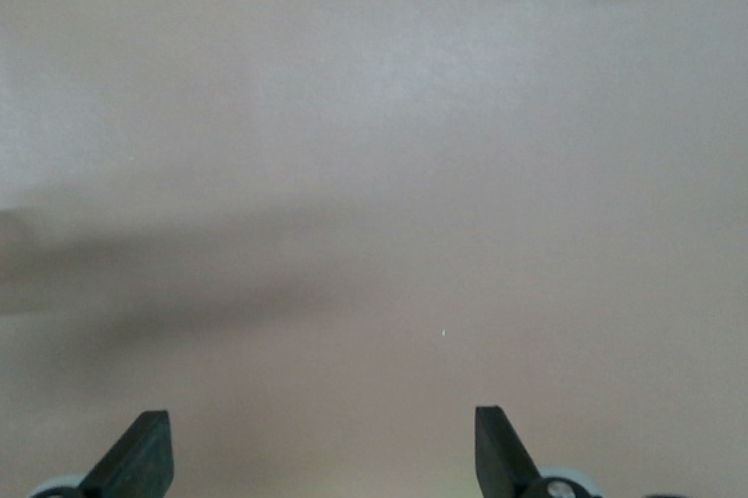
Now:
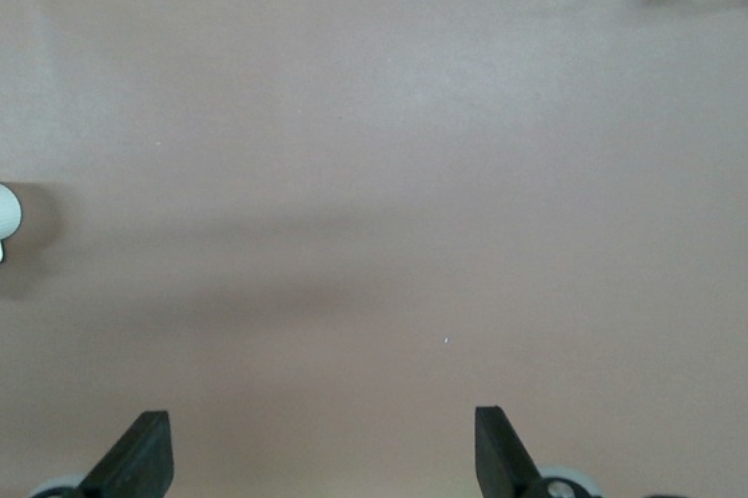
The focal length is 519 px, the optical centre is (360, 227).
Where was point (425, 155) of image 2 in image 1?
[408, 148]
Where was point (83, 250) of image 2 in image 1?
[60, 275]
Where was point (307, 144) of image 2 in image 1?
[287, 147]
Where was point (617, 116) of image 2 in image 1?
[595, 95]
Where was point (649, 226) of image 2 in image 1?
[634, 201]
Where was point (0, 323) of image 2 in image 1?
out of view
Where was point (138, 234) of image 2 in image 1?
[117, 253]
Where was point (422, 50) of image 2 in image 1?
[397, 42]
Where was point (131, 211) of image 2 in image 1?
[108, 231]
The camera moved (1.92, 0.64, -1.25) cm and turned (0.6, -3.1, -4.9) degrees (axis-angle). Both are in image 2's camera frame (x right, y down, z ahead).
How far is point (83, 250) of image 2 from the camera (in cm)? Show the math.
Same point in image 1: (60, 275)
Lens distortion: small
Corrected for the turn = (60, 275) rotated by (-0.6, 3.1, 4.9) degrees = (93, 255)
Disparity in x = 93 - 83 = 10 px
Pixels from centre = 93 - 360 = -267 px
Depth = (focal length · move right - pixels from centre · move ahead) / disparity = (519 · 1.92 - (-267) · (-1.25)) / 10 = (996.48 - 333.75) / 10 = 662.73 / 10 = 66.3 cm
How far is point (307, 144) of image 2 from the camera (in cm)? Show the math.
Same point in image 1: (287, 147)
Lens distortion: small
Corrected for the turn = (287, 147) rotated by (-0.6, 3.1, 4.9) degrees = (322, 148)
Disparity in x = 322 - 307 = 15 px
Pixels from centre = 322 - 360 = -38 px
Depth = (focal length · move right - pixels from centre · move ahead) / disparity = (519 · 1.92 - (-38) · (-1.25)) / 15 = (996.48 - 47.5) / 15 = 948.98 / 15 = 63.3 cm
